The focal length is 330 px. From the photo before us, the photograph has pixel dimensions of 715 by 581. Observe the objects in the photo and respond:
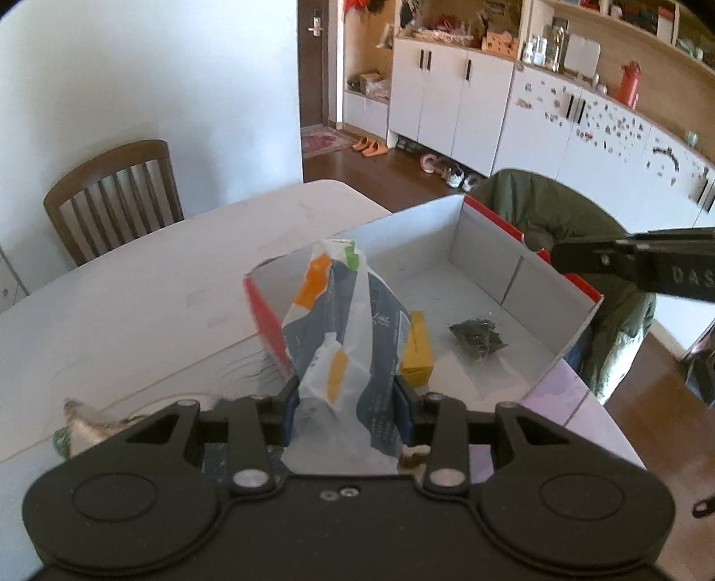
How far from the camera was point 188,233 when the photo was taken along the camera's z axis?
485 millimetres

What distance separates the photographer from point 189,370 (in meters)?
0.326

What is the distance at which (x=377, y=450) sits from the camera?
122 millimetres

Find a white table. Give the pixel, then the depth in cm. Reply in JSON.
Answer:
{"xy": [134, 291], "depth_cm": 40.0}

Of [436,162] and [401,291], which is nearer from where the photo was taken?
[401,291]

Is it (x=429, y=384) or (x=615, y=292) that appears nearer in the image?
(x=429, y=384)

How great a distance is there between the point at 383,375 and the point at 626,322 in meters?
0.621

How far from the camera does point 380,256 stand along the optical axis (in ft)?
1.180

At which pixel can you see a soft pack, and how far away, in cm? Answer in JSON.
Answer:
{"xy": [353, 313], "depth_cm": 13.9}

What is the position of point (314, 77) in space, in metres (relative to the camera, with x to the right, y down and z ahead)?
(-0.342, -2.052, 2.498)

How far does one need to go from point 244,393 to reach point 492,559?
31.0 centimetres

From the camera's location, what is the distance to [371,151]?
2415 millimetres

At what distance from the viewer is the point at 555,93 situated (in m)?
1.230

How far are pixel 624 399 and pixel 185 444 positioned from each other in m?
1.648

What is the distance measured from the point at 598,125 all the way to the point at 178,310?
1848mm

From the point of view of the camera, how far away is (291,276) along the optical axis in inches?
11.88

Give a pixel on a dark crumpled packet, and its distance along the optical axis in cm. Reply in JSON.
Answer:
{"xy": [476, 340], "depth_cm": 33.2}

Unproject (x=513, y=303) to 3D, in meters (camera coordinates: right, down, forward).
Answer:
(0.199, -0.002, 0.379)

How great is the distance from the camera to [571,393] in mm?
314

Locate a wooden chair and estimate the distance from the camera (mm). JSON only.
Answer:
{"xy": [116, 197], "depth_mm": 854}

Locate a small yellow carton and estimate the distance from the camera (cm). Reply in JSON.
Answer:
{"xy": [418, 353], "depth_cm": 31.2}

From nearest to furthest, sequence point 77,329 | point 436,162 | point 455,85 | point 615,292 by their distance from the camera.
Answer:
point 77,329
point 615,292
point 455,85
point 436,162
